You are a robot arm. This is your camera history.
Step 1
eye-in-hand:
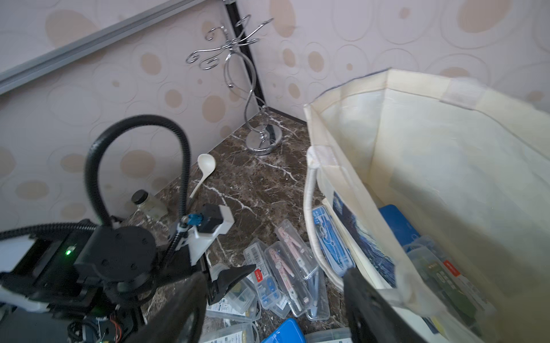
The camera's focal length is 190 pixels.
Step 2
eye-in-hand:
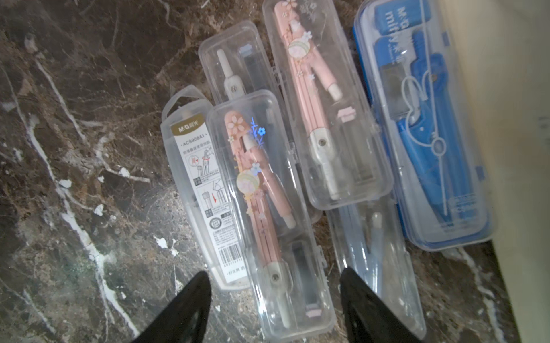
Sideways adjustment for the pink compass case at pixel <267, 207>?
Left: 5 mm.
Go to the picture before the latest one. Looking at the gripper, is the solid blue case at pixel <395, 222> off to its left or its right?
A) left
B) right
B) right
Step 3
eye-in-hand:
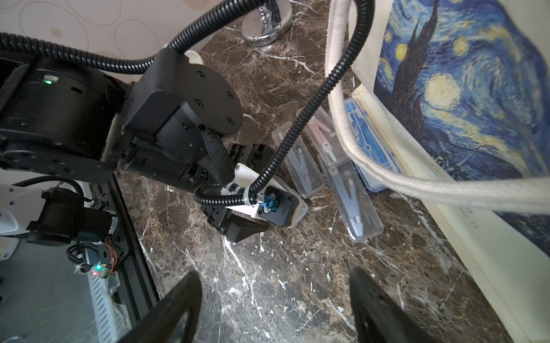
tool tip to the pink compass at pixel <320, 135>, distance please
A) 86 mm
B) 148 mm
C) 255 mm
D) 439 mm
C) 255 mm
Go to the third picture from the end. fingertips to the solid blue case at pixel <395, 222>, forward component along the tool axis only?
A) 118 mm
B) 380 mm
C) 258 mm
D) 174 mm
C) 258 mm
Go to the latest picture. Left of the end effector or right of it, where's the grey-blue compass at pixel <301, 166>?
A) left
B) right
B) right
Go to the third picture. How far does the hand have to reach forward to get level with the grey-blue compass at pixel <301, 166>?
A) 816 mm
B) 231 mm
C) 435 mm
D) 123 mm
B) 231 mm
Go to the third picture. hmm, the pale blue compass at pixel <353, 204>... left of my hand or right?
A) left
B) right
B) right
